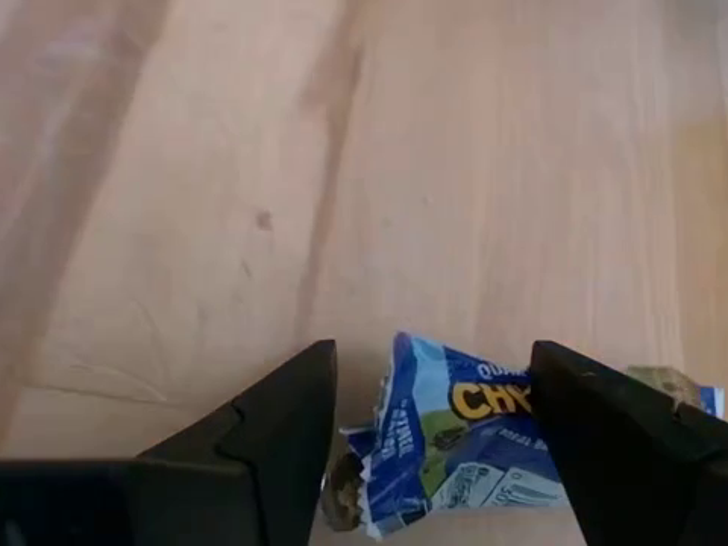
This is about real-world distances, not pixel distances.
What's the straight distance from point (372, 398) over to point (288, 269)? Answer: roughly 3.4 cm
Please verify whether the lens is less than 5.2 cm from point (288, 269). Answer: no
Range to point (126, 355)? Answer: roughly 8.9 cm
